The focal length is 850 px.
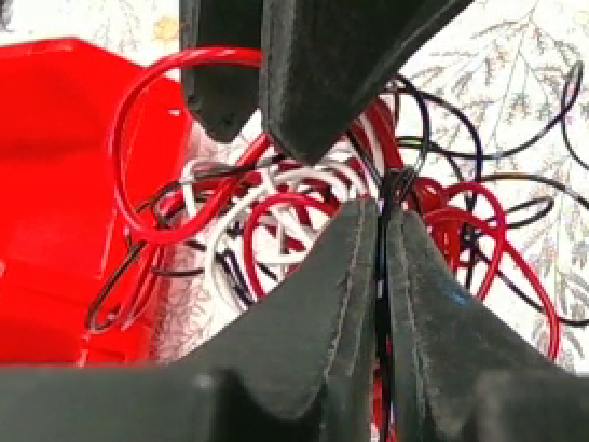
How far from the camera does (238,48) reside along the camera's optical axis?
0.157 m

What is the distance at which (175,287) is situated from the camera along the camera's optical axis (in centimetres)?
41.7

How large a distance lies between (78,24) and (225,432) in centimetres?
50.8

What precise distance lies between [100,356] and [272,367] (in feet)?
0.980

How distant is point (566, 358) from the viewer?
0.080m

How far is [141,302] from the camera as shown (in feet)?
1.251

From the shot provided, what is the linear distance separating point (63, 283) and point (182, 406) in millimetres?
336

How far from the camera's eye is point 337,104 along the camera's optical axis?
143mm

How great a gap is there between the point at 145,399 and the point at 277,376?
0.133ft

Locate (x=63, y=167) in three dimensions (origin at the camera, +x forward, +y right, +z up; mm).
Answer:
(470, -123, 30)

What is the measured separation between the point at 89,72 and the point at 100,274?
100mm

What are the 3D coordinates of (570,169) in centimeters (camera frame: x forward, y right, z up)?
(37.8, 12.7, 2.3)

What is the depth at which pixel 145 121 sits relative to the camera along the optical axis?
1.349ft

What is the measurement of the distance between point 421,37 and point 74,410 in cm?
12.5

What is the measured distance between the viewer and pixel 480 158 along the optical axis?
384 millimetres

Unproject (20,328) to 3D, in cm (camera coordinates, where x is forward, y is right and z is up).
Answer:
(36.2, -10.9, -4.2)

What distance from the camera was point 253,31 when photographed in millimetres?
161

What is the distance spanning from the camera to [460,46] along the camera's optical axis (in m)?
0.425
